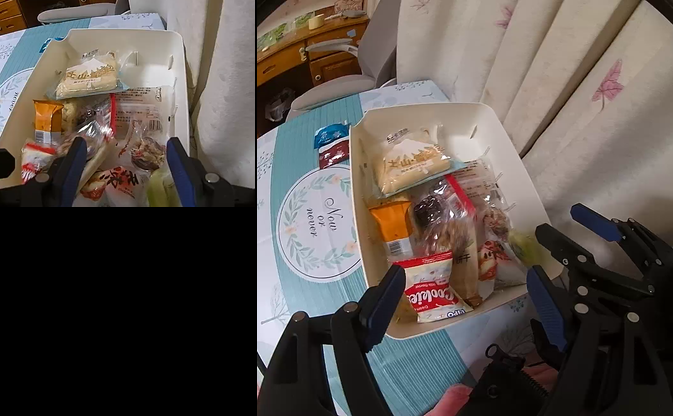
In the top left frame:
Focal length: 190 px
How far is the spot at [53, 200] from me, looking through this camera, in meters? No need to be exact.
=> Estimated at 0.07 m.
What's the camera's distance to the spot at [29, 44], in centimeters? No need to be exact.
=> About 48 cm.
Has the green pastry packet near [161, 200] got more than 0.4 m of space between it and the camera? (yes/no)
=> no
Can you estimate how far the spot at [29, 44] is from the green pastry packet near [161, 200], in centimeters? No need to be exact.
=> 51 cm or so.
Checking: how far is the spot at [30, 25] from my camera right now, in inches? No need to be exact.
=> It's about 53 in away.
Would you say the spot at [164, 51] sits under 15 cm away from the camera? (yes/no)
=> no
